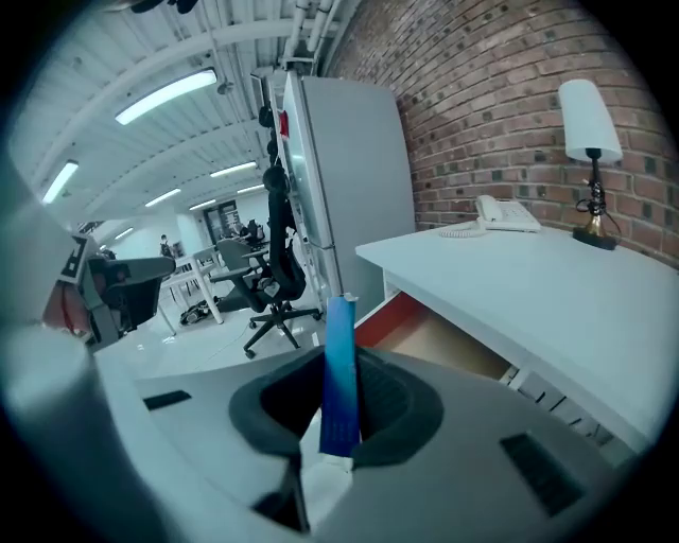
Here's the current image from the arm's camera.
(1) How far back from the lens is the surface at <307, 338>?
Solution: about 108.9 cm
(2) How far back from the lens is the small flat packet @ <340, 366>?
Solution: about 9.4 cm
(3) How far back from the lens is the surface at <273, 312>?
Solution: about 112.9 cm
